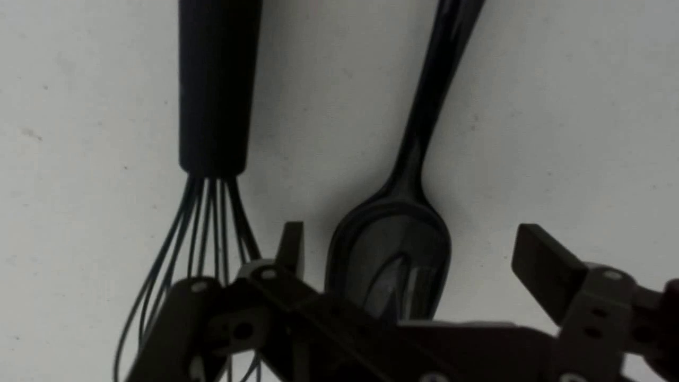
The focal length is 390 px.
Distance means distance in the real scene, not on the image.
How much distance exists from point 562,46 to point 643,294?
8.6 centimetres

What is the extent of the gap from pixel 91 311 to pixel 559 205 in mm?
229

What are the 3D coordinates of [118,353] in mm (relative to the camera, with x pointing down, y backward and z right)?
(86, -209, -119)

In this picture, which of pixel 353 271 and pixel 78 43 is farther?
pixel 353 271

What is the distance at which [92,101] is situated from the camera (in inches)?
5.56

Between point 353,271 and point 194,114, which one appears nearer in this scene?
point 194,114

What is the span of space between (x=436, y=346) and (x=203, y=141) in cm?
9.4

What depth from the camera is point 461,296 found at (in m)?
0.201

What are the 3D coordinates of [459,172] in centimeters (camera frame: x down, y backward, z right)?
(-0.9, -16.3, 4.9)

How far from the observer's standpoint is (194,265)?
18.0 cm

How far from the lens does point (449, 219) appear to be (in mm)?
175

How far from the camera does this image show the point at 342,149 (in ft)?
0.506

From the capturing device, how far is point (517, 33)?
136 mm

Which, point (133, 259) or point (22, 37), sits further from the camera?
point (133, 259)

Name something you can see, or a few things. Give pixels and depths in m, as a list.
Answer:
- whisk (215, 90): 0.121 m

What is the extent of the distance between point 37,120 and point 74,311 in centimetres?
10.1

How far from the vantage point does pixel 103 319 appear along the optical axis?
0.197 metres

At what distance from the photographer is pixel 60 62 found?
5.27 inches
